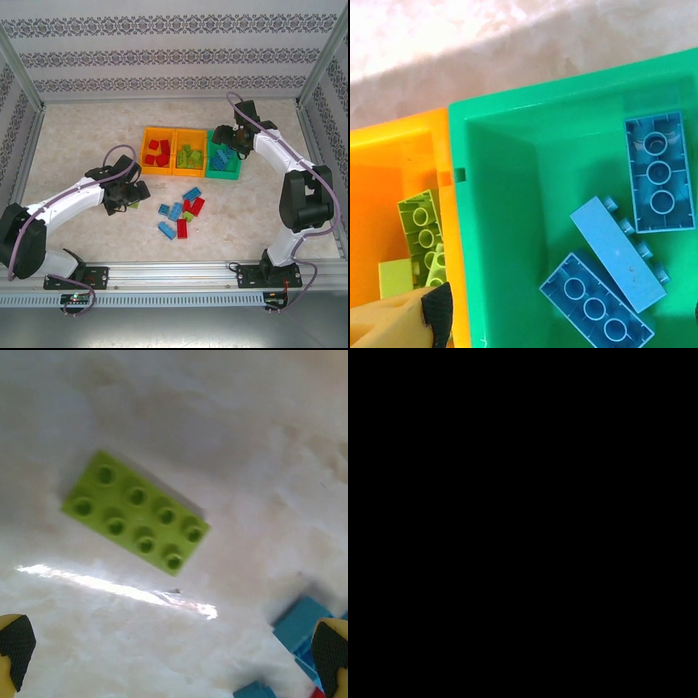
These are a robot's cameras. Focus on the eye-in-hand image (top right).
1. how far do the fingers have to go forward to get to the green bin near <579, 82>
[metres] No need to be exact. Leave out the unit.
0.07
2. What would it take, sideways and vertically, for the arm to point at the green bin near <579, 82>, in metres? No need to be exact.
0.00 right and 0.05 up
